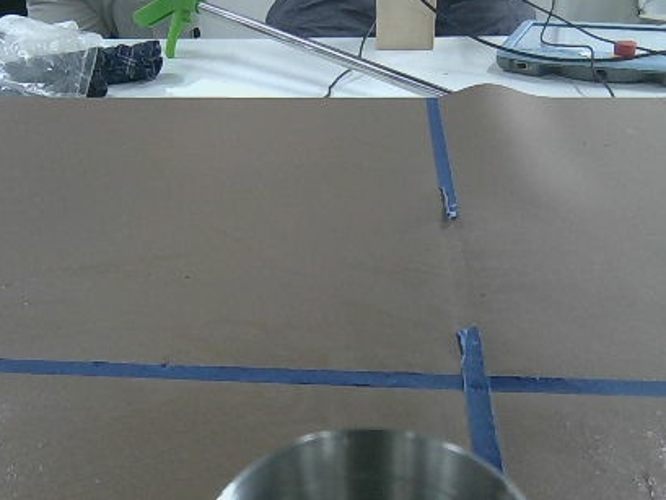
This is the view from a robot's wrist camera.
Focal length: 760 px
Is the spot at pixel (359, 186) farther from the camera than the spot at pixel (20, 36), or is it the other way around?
The spot at pixel (20, 36) is further away.
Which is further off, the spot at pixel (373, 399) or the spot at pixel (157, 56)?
It's the spot at pixel (157, 56).
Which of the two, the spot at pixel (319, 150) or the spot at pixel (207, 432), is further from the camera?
The more distant is the spot at pixel (319, 150).
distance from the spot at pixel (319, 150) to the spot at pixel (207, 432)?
Straight line: 31.0 cm.
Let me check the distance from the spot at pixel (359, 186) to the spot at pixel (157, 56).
Roughly 71.5 cm.
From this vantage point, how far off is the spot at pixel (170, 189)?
Its depth is about 50.5 cm.
